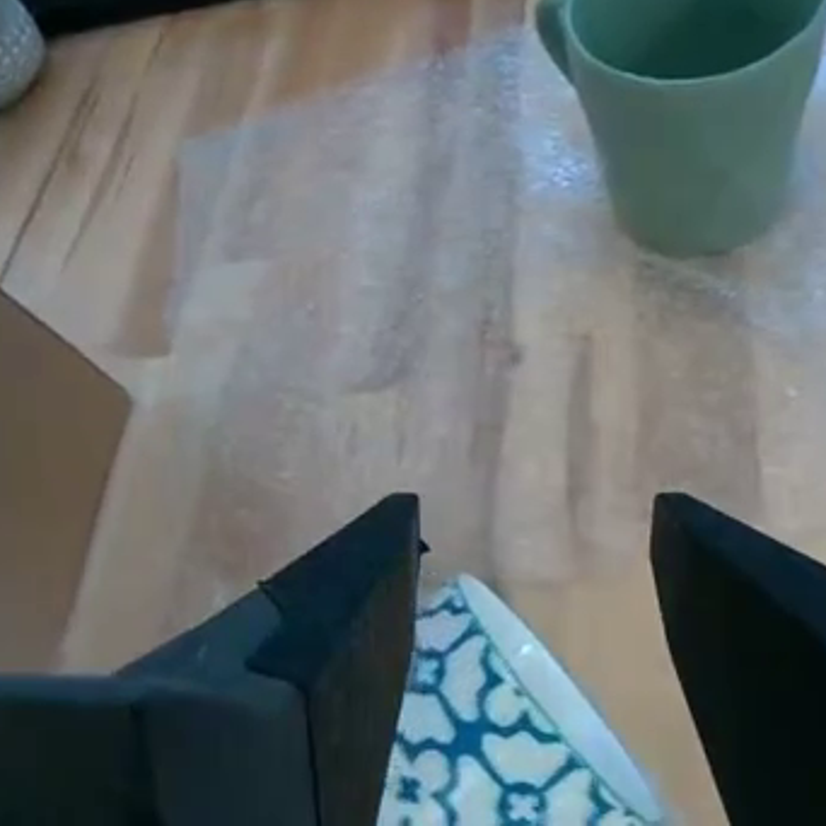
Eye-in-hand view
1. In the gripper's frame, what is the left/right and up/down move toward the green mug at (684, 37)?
Right: 3.0 in and up: 3.3 in
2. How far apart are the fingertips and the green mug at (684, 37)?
Around 10.7 in
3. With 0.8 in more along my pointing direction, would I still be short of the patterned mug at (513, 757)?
Yes
